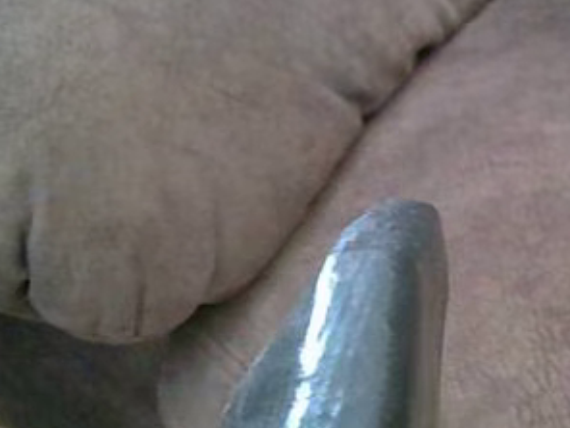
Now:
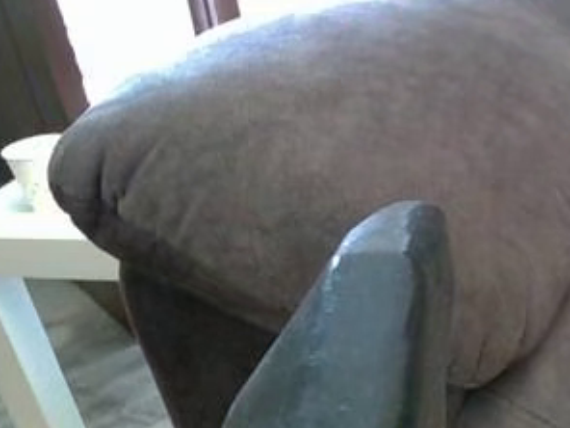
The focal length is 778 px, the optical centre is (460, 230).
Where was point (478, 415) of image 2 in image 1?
[182, 357]
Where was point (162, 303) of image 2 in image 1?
out of view
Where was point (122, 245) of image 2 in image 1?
out of view
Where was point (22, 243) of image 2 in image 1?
out of view
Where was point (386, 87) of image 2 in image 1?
out of view
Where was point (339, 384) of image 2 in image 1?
on the gripper
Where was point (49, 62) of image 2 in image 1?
out of view
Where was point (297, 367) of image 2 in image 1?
on the gripper
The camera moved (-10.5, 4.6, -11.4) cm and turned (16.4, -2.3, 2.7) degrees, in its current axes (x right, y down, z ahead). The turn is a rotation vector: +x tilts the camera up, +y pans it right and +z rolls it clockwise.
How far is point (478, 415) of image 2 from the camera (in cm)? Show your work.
Same point in image 1: (182, 357)
Lens distortion: small
Corrected for the turn = (182, 357) rotated by (-16.4, 2.3, -2.7) degrees = (204, 614)
Disparity in x = 204 - 478 = -274 px
Pixels from centre = 204 - 460 = -256 px
Depth = (focal length * move right - pixels from centre * move ahead) / disparity = (778 * (-10.5) - (-256) * (-11.4)) / (-274) = (-8169 - 2918.4) / (-274) = -11087.4 / (-274) = 40.5 cm
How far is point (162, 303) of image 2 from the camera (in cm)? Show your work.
Same point in image 1: out of view, so can't triangulate
Estimated depth: about 45.3 cm
